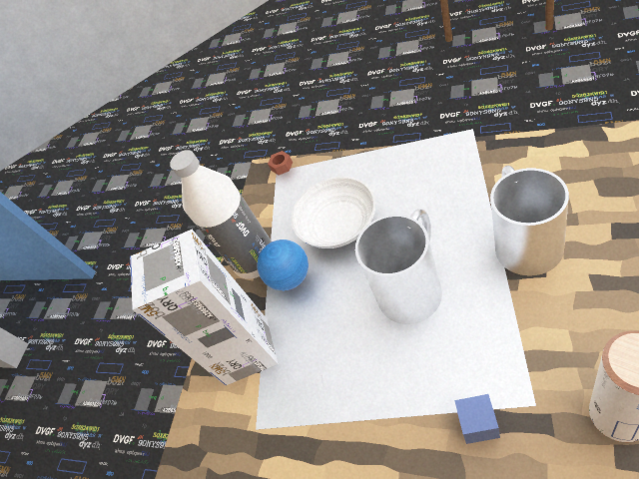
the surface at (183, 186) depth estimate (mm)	627
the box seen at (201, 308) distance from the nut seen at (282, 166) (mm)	358
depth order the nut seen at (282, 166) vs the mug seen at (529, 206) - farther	nut
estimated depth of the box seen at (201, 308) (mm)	535
